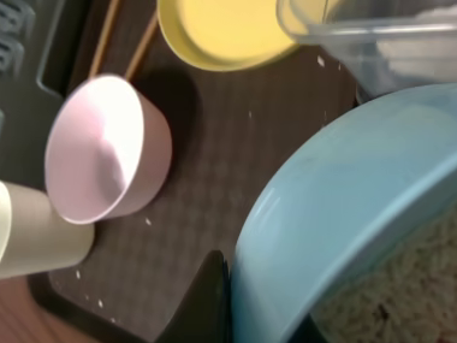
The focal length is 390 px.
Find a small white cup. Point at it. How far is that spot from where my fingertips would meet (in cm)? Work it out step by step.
Where the fingertips would meet: pixel (237, 285), depth: about 9.5 cm
Small white cup: pixel (18, 241), depth: about 28.4 cm
Forward = object depth - fingertip depth = 28.4 - 9.5 = 18.9 cm
Right of the fingertips: about -16.1 cm
Down from the fingertips: about 3.8 cm
Distance = sqrt(forward^2 + right^2 + down^2) = sqrt(18.9^2 + (-16.1)^2 + 3.8^2) = 25.1 cm
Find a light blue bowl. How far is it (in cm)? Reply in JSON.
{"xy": [374, 176], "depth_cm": 6.9}
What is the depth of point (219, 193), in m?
0.287
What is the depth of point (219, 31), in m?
0.322
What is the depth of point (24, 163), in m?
0.404
